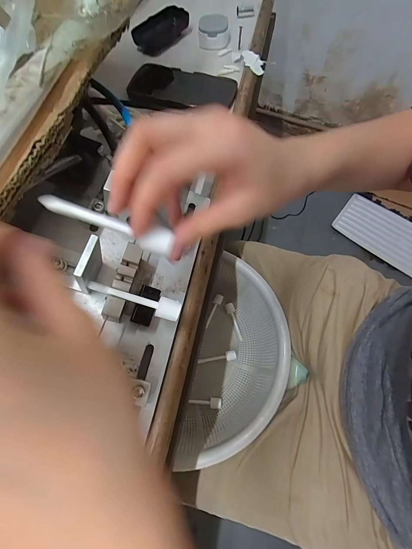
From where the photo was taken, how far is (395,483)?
10.56 inches

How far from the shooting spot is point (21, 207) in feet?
0.85

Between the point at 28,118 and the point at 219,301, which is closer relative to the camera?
the point at 28,118

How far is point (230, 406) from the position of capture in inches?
19.56

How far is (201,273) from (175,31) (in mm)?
514

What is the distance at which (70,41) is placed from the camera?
0.677 feet

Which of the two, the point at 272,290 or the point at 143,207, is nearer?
the point at 143,207

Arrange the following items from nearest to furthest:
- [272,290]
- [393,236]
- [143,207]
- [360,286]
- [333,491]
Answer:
[143,207]
[333,491]
[360,286]
[272,290]
[393,236]

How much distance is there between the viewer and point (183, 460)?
37.7 cm

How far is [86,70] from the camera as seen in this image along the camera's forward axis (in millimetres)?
216

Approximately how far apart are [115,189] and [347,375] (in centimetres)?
35.2

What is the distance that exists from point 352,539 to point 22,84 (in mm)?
544

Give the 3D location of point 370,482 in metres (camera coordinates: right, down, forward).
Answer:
(0.185, 0.235, 0.295)

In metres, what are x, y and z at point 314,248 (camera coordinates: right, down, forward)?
(0.493, -0.117, 1.187)

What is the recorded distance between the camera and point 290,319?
446 mm

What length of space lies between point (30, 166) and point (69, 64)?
0.312ft

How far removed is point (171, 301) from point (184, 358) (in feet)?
0.23

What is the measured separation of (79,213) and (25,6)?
186 millimetres

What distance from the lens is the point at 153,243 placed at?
0.17m

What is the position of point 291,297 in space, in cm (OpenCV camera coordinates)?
(14.5, 4.0, 44.5)

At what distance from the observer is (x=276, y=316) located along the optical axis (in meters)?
0.46

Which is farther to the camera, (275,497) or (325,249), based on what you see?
(325,249)

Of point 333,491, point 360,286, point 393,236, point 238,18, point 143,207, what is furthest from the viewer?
point 393,236
